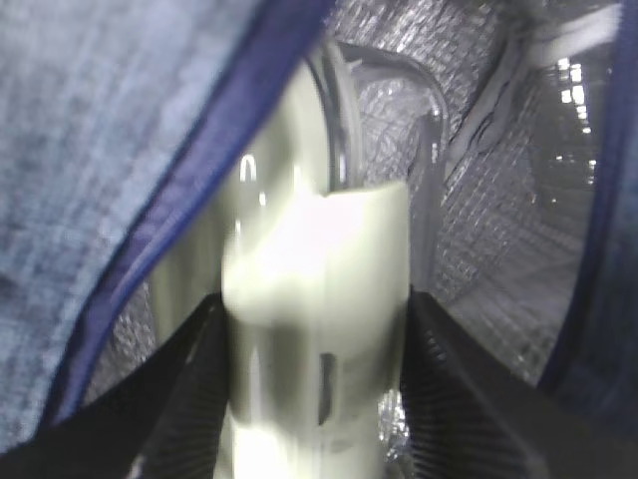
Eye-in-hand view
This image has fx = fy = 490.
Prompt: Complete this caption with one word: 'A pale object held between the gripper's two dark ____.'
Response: fingers

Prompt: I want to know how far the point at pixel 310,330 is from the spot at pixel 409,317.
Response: 2.2 centimetres

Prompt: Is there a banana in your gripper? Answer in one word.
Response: No

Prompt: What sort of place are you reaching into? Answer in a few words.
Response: A fabric bag or pouch

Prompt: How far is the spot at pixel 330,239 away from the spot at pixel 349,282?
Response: 1.0 centimetres

